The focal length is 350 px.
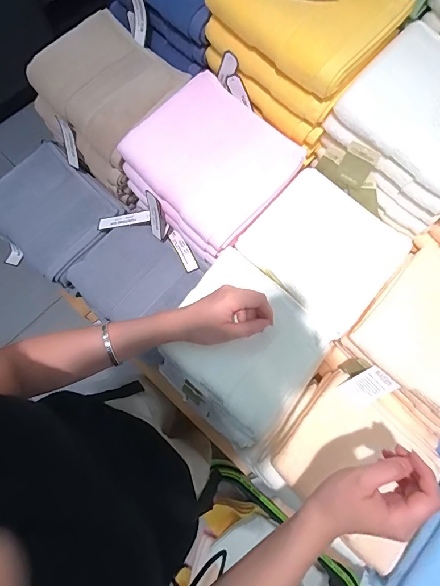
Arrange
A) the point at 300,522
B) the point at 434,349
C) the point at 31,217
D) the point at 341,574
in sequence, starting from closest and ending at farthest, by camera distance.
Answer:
the point at 300,522, the point at 434,349, the point at 31,217, the point at 341,574

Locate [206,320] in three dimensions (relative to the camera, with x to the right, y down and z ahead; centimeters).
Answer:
(-1.7, 3.2, 41.8)

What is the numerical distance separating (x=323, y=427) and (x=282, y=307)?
0.569 ft

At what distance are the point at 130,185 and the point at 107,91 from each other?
0.132 meters

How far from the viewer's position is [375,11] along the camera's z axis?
1.299ft

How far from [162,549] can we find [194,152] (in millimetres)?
541

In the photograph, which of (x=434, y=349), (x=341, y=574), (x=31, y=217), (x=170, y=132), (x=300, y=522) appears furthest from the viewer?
(x=341, y=574)

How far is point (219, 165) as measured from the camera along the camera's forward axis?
54.7 centimetres

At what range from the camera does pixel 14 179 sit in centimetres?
56.6

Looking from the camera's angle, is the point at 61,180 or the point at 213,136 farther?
the point at 61,180

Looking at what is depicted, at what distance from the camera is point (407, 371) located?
1.419 ft

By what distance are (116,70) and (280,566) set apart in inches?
25.02

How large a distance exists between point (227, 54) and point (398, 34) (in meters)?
0.215

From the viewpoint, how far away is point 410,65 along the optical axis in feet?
1.337

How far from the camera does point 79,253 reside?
555 millimetres

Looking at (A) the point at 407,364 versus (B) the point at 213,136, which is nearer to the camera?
(A) the point at 407,364

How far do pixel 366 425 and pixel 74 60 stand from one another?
25.77 inches

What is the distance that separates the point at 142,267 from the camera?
0.556 m

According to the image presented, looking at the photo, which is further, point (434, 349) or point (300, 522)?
point (434, 349)

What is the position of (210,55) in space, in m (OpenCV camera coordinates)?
(-0.014, -0.330, 0.463)

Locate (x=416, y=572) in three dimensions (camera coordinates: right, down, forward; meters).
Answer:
(0.239, 0.340, 0.453)

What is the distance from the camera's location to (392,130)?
40.2 centimetres

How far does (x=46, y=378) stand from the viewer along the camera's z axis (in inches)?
16.41
